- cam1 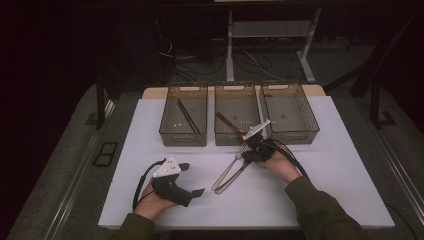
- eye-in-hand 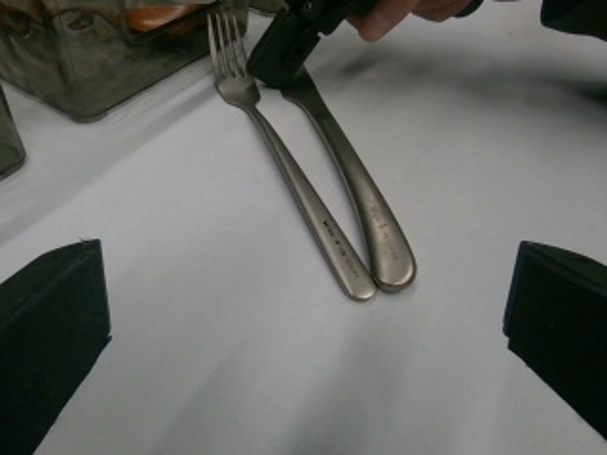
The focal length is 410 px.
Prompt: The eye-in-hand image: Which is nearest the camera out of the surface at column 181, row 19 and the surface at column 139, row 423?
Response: surface at column 139, row 423

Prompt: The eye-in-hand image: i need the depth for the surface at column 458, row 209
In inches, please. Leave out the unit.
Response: 8.1

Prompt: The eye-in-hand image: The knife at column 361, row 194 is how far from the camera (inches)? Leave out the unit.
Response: 7.7

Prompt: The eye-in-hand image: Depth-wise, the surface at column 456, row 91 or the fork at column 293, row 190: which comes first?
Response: fork at column 293, row 190

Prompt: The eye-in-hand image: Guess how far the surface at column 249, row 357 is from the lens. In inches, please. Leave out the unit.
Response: 5.5

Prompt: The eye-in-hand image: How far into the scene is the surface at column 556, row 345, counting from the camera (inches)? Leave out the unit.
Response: 3.2

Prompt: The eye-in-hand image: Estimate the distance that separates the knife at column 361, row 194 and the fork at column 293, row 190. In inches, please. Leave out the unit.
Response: 1.3

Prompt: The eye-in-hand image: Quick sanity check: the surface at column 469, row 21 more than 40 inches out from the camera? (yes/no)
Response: no

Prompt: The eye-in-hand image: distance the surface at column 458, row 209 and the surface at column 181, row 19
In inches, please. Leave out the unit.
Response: 7.1

